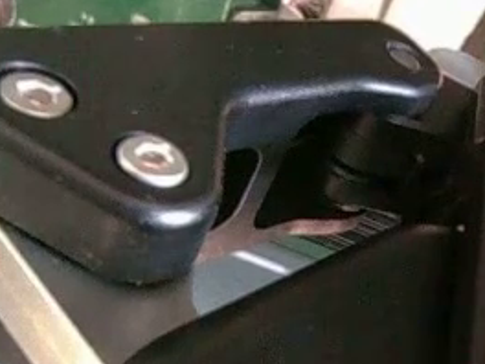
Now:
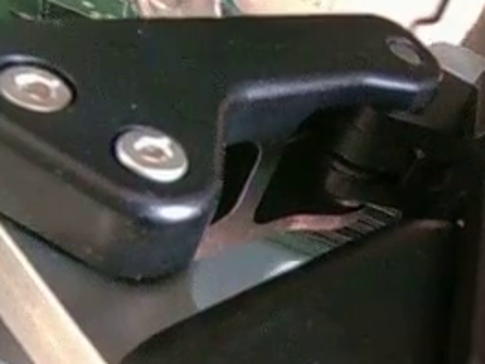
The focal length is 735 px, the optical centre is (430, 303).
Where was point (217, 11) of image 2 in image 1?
hidden
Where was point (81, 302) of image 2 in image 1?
on the gripper
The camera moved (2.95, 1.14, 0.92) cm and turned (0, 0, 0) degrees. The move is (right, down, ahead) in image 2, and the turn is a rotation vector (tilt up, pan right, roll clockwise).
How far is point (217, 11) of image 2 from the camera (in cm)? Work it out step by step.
In image 1: hidden, so can't triangulate
Estimated depth ≈ 16.8 cm
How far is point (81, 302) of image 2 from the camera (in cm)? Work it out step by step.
In image 1: it moves with the camera, so can't triangulate
Estimated depth ≈ 6.7 cm
